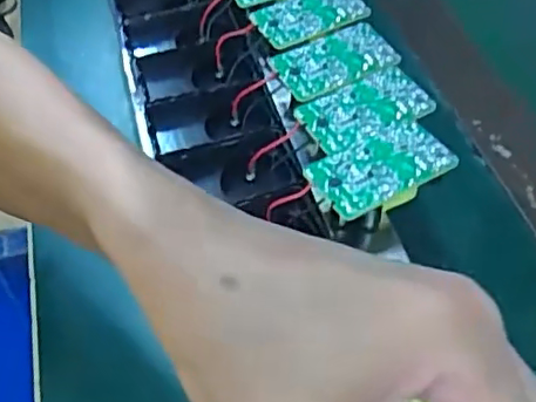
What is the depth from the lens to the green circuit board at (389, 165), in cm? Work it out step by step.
Opposite edges: (320, 203), (425, 129)
Physical size across the line of sight ≈ 6.0 cm
Apparent size = √((425 − 320)² + (203 − 129)²) = 128 px
Focal length ≈ 680 px
Depth = focal length × physical size ÷ apparent size = 680 × 6.0 ÷ 128 = 31.9 cm
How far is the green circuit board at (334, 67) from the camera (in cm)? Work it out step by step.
Opposite edges: (280, 82), (385, 40)
Physical size across the line of sight ≈ 6.1 cm
Apparent size = √((385 − 280)² + (82 − 40)²) = 113 px
Depth = focal length × physical size ÷ apparent size = 680 × 6.1 ÷ 113 = 36.7 cm
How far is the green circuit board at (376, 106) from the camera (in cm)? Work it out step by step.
Opposite edges: (309, 135), (421, 87)
Physical size across the line of sight ≈ 6.2 cm
Apparent size = √((421 − 309)² + (135 − 87)²) = 122 px
Depth = focal length × physical size ÷ apparent size = 680 × 6.2 ÷ 122 = 34.6 cm
